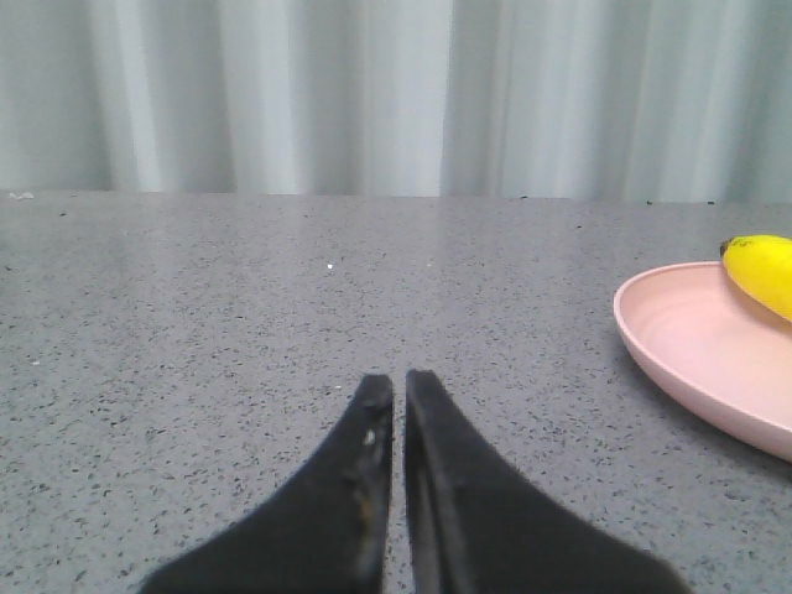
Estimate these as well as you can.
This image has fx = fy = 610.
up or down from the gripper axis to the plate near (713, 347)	down
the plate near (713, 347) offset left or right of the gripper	18.1 cm to the right
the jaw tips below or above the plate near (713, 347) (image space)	below
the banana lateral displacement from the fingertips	21.2 cm to the right
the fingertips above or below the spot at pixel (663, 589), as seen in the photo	above
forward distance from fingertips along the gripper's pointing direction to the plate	20.9 cm
